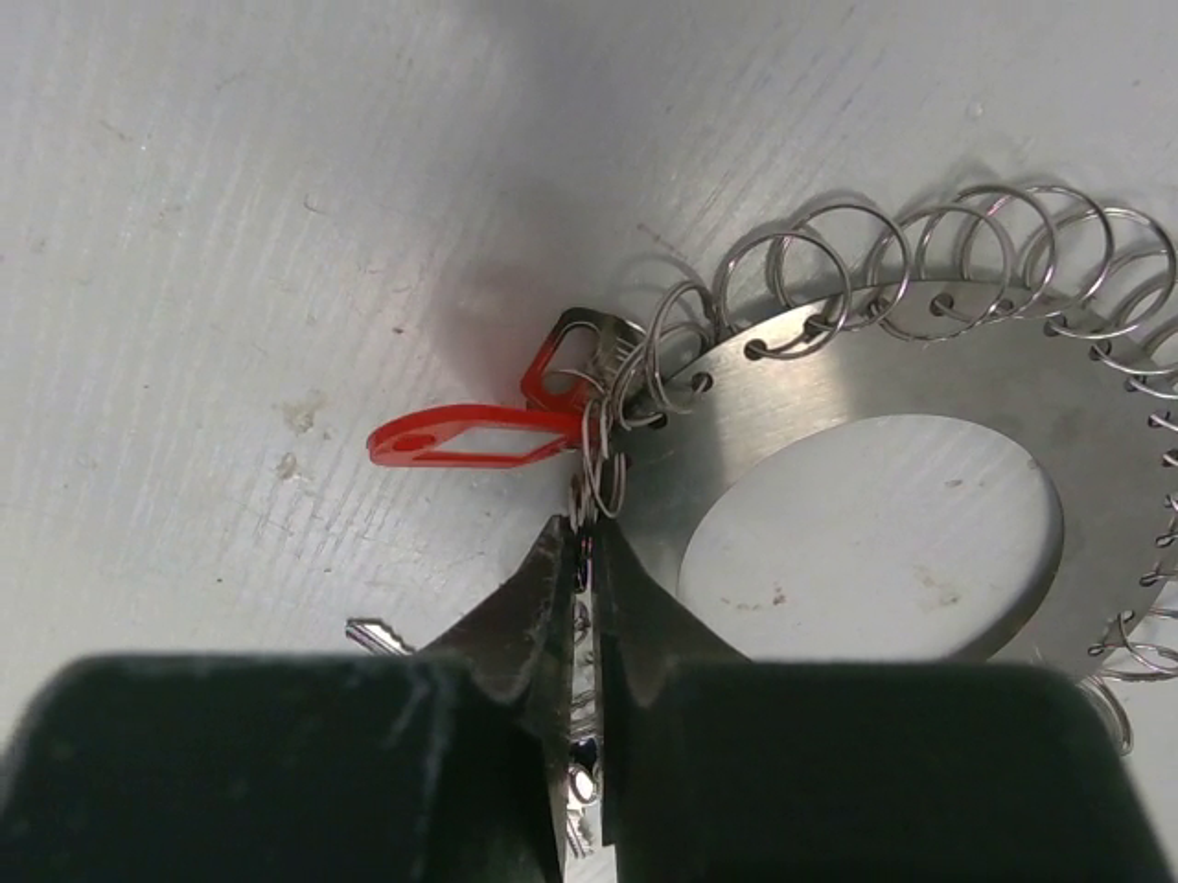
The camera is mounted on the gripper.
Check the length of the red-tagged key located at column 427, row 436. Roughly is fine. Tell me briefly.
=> About 4 centimeters.
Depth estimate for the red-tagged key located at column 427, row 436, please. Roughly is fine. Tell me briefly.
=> Looks like 14 centimeters.
